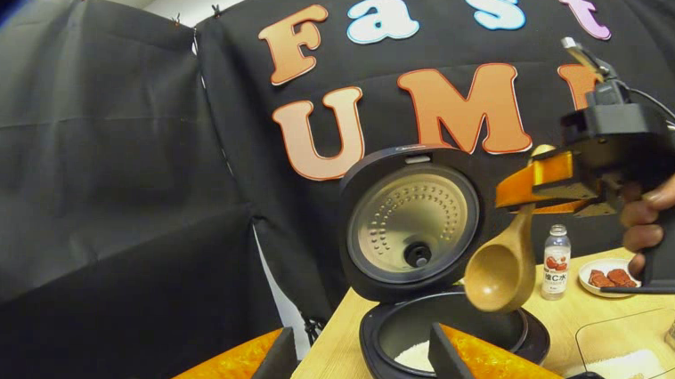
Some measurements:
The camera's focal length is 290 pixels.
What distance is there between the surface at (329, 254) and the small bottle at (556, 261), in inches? About 30.0 in, straight-line.
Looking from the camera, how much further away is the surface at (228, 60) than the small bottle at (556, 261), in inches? Just about 20.8 in.
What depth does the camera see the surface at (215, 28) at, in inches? Somewhere near 38.9 in.
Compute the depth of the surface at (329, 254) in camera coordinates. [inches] Estimated at 40.4 in.
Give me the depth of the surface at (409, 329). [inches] Estimated at 14.9 in.
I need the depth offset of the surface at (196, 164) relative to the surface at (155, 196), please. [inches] By about 7.3 in.
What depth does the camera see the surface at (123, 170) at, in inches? Looks like 24.2 in.
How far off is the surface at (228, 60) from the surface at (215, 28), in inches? The distance is about 9.1 in.
